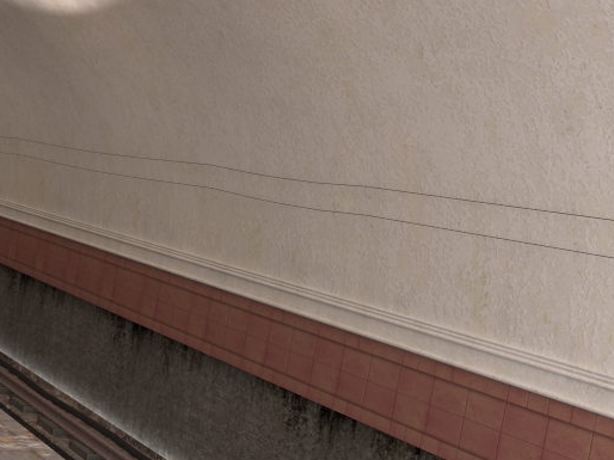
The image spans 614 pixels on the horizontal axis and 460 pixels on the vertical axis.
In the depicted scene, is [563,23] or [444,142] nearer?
[563,23]

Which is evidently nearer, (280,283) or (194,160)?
(280,283)

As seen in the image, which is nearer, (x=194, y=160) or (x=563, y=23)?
(x=563, y=23)

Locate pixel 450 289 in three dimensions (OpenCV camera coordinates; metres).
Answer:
(1.06, 0.44, 7.75)

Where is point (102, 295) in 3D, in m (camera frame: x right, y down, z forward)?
(-2.47, 0.80, 13.11)

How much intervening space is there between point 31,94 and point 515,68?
9594mm

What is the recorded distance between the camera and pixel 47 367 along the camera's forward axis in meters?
14.6

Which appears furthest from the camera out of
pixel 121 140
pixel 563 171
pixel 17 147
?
pixel 17 147

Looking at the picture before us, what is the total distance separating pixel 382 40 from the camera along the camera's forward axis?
7.59 metres

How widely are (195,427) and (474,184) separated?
15.9 ft

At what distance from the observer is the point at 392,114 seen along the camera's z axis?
7.97 m

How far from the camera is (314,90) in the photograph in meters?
8.73

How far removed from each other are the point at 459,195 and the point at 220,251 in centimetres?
377

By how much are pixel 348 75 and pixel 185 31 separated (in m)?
2.33

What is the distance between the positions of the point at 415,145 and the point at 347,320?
5.71ft

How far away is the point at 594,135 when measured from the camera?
630cm

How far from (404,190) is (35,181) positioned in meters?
8.65

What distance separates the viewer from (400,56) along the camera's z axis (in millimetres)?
7529

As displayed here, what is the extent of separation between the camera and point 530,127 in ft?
22.1

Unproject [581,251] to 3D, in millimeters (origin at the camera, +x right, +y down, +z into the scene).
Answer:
(1747, 134, 6636)

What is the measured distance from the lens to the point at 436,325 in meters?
7.83

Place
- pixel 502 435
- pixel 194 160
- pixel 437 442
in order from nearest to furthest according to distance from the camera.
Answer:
1. pixel 502 435
2. pixel 437 442
3. pixel 194 160

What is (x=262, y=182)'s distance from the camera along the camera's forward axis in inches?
395
